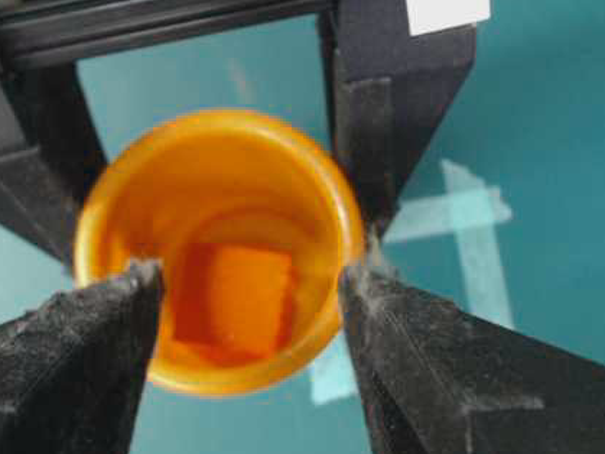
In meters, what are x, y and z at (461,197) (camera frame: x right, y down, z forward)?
(0.052, -0.010, 0.312)

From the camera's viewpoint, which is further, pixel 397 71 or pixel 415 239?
pixel 415 239

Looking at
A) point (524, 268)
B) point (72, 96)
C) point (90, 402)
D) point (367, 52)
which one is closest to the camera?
point (90, 402)

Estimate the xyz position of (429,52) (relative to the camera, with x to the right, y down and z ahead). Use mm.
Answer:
(23, -32, 174)

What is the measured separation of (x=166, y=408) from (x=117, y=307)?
17.7 centimetres

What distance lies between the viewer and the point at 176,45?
1.098ft

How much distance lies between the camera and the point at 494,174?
31.3 cm

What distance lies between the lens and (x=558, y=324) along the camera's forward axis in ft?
0.982

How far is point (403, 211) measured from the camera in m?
0.312

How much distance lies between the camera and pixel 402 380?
121 mm

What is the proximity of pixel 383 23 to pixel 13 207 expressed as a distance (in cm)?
8.3

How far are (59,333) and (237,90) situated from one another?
8.70 inches

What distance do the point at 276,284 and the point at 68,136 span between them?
55mm

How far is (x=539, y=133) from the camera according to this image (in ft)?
1.032

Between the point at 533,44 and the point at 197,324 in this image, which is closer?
the point at 197,324

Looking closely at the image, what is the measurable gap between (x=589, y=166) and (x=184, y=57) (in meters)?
0.143

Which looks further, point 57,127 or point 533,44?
point 533,44

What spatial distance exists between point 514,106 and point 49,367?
0.242 meters

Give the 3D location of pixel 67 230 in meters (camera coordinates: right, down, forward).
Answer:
(-0.051, 0.001, 0.200)

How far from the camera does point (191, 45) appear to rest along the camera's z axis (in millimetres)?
334

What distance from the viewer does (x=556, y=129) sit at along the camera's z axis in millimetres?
314

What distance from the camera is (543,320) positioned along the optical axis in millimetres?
300

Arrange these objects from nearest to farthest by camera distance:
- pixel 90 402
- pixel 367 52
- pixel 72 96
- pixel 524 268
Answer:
pixel 90 402 < pixel 367 52 < pixel 72 96 < pixel 524 268
